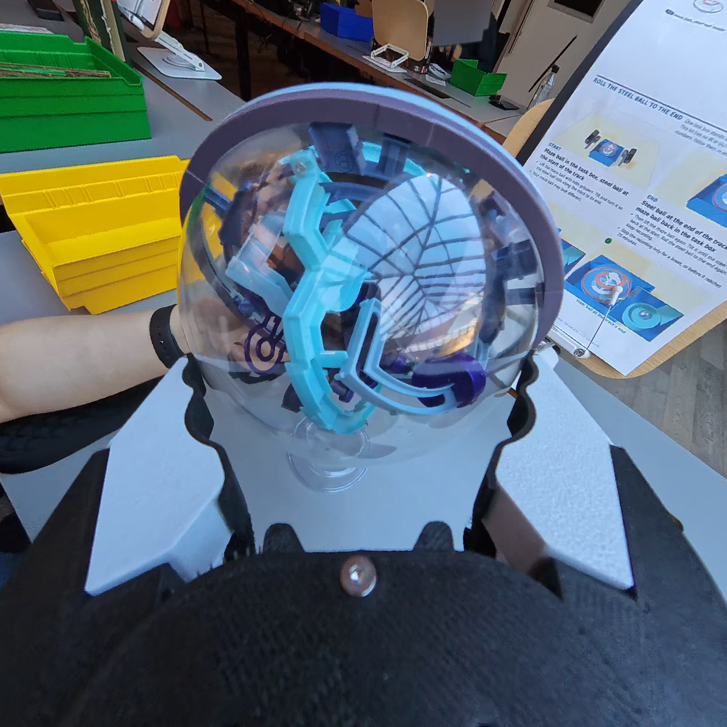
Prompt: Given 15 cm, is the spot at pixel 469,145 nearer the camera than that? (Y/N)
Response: Y

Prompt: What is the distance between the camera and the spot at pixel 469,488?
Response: The depth is 42.4 cm.

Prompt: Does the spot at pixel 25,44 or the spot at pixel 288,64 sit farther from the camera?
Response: The spot at pixel 288,64 sits farther back.

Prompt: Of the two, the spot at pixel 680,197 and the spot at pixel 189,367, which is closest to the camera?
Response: The spot at pixel 189,367 is in front.

